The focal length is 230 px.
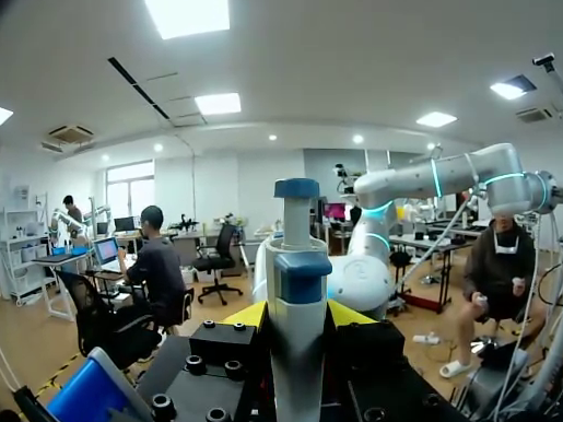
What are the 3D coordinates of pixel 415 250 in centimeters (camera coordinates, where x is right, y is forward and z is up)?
(270.1, 407.4, -80.2)

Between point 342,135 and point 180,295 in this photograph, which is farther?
point 342,135

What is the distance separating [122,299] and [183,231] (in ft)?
7.435

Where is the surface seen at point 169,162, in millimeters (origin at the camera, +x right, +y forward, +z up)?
(-2659, 4992, 1158)

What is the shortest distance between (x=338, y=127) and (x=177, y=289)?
3695 mm

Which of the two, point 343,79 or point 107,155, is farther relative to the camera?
point 107,155

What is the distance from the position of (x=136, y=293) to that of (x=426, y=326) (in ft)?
10.029

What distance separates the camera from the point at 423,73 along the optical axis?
1989mm

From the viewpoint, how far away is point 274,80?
244.1 centimetres

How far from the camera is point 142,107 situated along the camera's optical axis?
2.526m

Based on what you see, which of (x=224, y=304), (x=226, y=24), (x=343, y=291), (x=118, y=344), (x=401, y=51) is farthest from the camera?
(x=224, y=304)

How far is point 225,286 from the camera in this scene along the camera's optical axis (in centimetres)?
300.2

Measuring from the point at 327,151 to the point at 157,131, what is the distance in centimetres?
393.2

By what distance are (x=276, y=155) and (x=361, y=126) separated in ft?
7.143

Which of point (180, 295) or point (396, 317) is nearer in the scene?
point (180, 295)

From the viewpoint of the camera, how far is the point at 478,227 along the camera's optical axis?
233.6cm

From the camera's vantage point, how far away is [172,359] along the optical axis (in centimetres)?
51.9

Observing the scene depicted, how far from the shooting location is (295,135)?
4413 mm

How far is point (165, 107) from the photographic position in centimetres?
272.2

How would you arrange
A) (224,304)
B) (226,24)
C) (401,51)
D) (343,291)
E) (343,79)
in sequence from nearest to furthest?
(343,291) → (226,24) → (401,51) → (343,79) → (224,304)

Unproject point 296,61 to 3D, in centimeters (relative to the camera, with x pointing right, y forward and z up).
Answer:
(13.7, 205.0, 155.3)

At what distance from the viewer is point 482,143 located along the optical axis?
4.393 metres

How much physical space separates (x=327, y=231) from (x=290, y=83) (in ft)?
11.046
